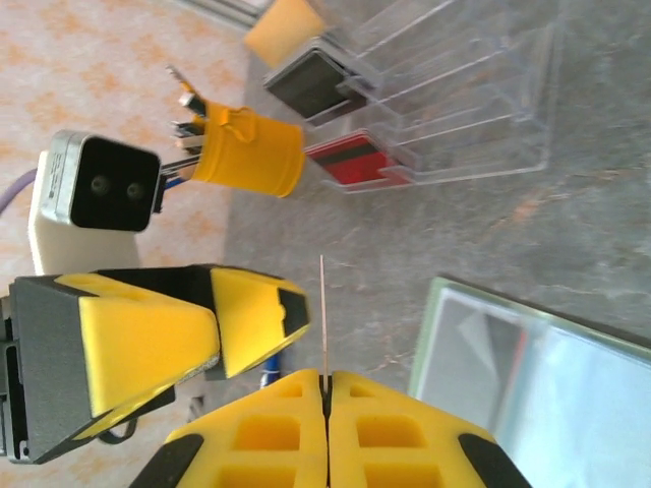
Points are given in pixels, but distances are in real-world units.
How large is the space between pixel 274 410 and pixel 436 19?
0.28 metres

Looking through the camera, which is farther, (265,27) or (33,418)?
(265,27)

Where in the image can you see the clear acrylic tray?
[459,111]

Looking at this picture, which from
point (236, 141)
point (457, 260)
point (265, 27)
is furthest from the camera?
point (236, 141)

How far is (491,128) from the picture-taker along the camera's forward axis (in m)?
0.25

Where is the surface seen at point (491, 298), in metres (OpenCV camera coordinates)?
(0.096, 0.034, 0.236)

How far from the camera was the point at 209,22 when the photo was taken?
2.339 ft

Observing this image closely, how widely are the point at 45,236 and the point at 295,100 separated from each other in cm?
20.8

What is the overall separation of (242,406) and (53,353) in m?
0.08

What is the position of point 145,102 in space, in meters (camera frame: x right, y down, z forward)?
(-0.311, -0.235, 0.669)

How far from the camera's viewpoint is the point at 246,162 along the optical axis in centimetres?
43.4

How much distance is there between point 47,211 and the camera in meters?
0.17

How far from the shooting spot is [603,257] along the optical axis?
0.19m

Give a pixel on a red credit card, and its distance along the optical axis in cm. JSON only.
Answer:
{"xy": [351, 161], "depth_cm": 32.0}

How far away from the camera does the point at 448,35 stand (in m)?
0.27

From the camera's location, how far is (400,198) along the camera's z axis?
0.32 metres

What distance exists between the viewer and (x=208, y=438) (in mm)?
62

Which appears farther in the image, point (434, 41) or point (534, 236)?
point (434, 41)

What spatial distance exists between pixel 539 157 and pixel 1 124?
2.294 ft
